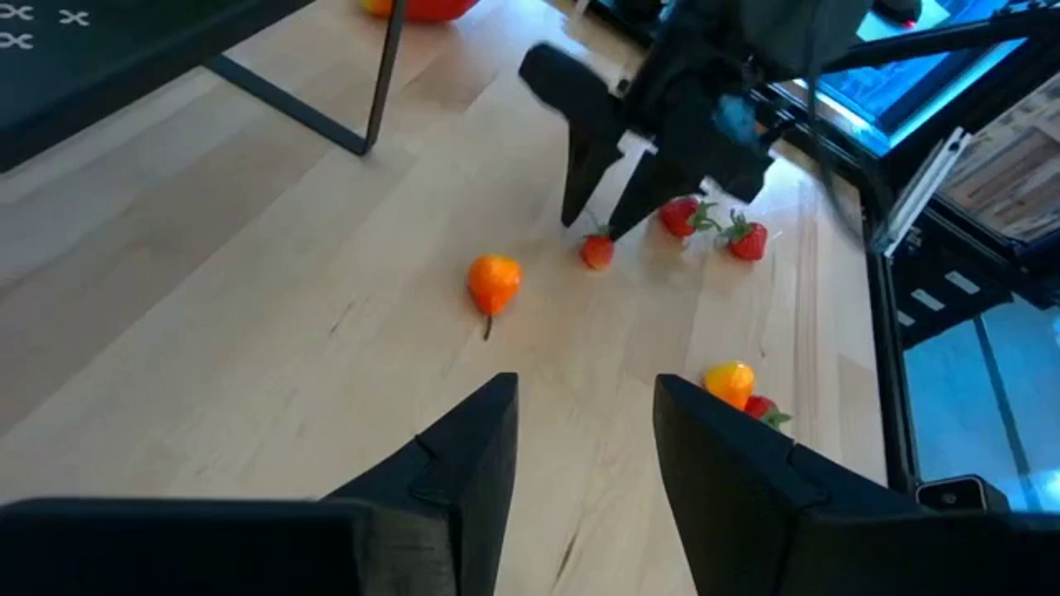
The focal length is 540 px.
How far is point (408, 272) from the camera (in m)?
0.33
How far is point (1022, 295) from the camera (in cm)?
67.5
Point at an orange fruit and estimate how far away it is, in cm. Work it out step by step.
Position in the image: (731, 378)
Edges: (709, 370), (752, 391)
Apparent size = √((752 − 709)² + (391 − 370)²) = 48 px
Real size ≈ 3.1 cm
Depth = focal length × real size / apparent size = 540 × 3.1 / 48 = 34.9 cm
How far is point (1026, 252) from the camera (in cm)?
68.3
